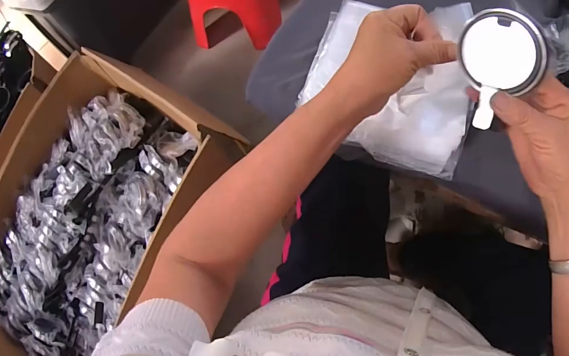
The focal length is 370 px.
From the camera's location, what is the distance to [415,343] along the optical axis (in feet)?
0.834

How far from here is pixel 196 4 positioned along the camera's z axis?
3.101 ft

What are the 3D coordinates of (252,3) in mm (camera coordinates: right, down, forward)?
(-110, -457, 893)

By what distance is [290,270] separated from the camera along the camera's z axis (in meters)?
0.485

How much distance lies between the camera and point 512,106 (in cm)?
22.7

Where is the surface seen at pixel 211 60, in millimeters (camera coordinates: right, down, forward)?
(-237, -354, 1064)

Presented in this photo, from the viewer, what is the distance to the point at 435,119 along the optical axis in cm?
35.9

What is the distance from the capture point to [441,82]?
35.9cm

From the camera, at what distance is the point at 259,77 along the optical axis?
0.430 m

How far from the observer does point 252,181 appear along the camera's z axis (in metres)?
0.307

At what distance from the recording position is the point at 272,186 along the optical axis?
30.5 cm

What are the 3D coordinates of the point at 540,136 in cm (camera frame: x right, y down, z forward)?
(18.2, -3.6, 21.7)

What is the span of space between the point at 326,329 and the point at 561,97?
257 millimetres
